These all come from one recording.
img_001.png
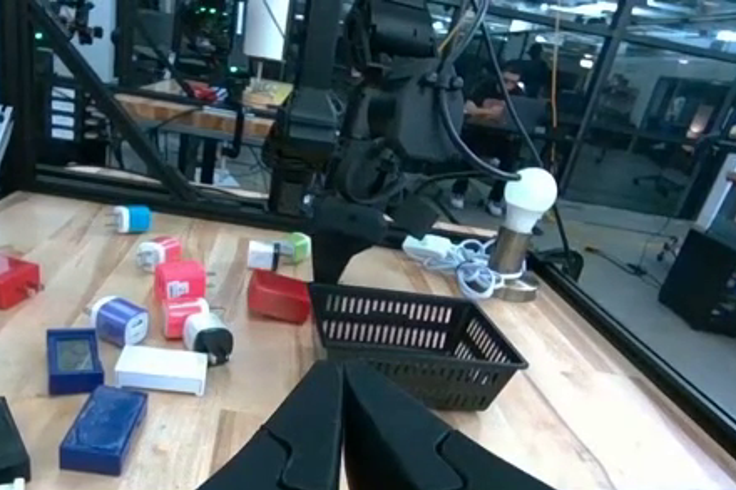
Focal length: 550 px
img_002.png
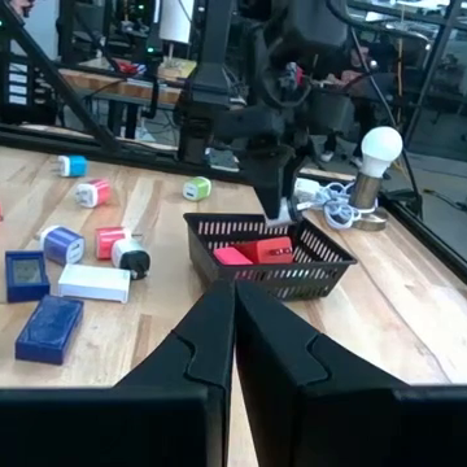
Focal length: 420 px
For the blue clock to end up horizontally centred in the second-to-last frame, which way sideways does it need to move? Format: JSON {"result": "right"}
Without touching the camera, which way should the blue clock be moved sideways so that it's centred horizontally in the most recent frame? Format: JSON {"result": "right"}
